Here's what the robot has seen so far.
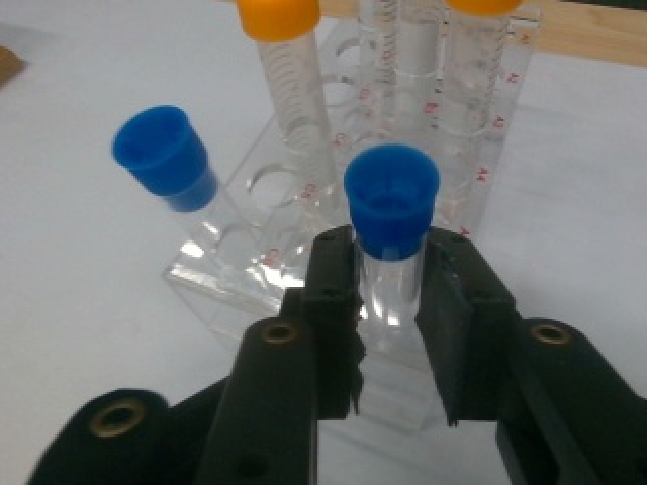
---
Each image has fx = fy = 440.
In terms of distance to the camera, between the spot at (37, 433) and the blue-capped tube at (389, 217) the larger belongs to the spot at (37, 433).
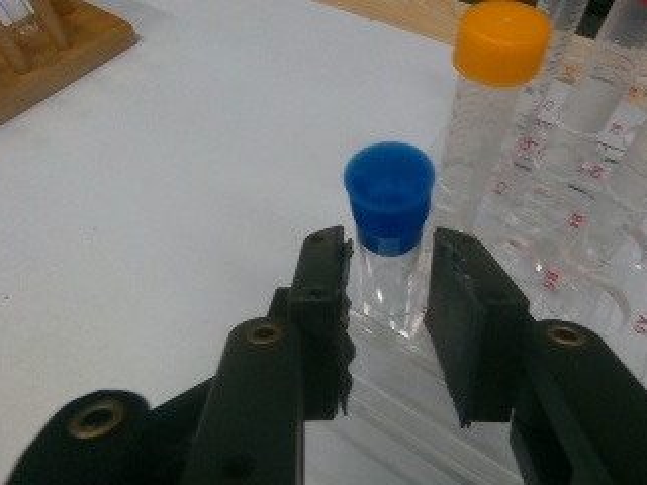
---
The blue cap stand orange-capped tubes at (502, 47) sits 0.096 meters from the camera.
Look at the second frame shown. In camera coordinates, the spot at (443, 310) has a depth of 0.089 meters.
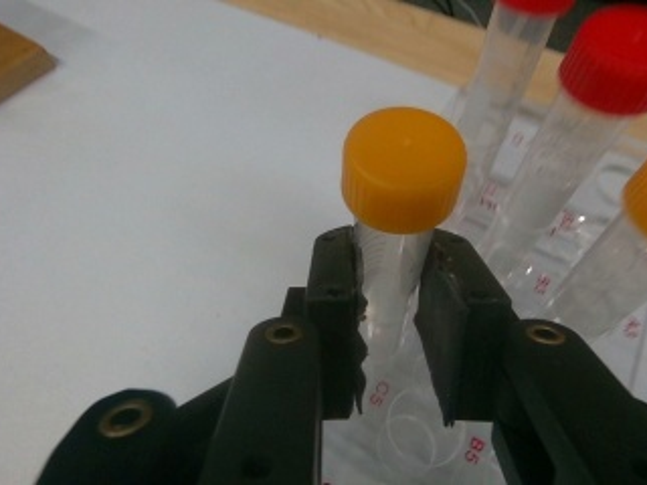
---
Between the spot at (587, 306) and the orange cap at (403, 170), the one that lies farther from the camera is the spot at (587, 306).
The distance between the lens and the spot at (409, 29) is 0.327 meters.
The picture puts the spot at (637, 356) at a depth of 0.173 meters.
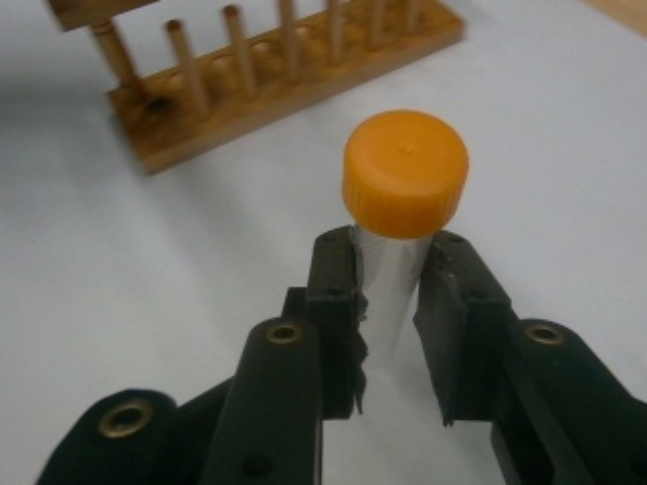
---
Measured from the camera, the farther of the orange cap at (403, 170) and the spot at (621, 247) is the spot at (621, 247).
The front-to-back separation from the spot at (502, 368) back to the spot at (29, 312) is 0.148 meters.
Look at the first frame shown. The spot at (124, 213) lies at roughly 0.235 meters from the camera.
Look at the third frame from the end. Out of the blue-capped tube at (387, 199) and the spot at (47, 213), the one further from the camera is the spot at (47, 213).
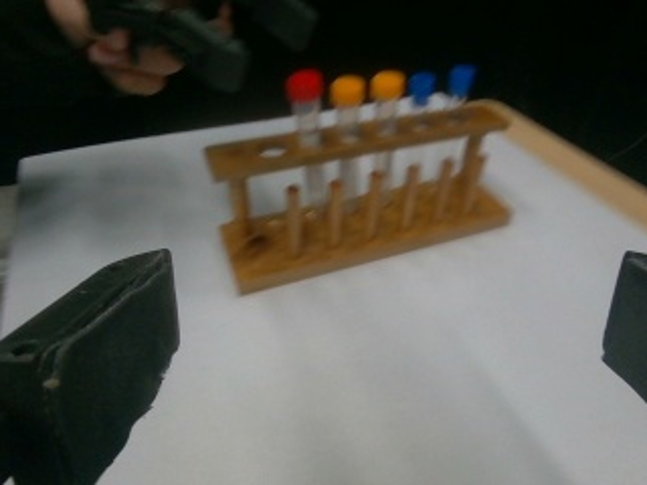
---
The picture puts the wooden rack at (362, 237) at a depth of 0.341 meters.
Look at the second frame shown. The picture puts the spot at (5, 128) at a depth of 0.274 meters.
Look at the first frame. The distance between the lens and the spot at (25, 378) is 0.191 meters.
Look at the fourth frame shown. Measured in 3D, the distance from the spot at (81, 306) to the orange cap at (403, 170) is 0.214 meters.
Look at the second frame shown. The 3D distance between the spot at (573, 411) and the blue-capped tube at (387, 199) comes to 0.038 meters.
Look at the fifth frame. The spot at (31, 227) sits 0.372 meters from the camera.
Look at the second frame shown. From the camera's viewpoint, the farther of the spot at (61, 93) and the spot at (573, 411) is the spot at (61, 93).
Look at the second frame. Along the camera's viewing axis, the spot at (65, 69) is 0.289 meters out.
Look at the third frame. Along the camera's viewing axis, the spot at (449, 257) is 0.087 meters out.
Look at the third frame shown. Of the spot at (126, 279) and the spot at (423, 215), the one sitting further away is the spot at (126, 279).
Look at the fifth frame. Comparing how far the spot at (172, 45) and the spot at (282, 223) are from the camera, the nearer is the spot at (172, 45).
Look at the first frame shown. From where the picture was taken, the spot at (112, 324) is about 0.200 meters away.
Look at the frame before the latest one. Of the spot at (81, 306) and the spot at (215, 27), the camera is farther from the spot at (215, 27).
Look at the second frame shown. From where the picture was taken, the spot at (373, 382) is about 0.170 meters away.
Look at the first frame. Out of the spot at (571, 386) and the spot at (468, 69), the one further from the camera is the spot at (468, 69).
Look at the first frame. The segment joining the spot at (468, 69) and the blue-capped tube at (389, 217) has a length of 0.077 meters.
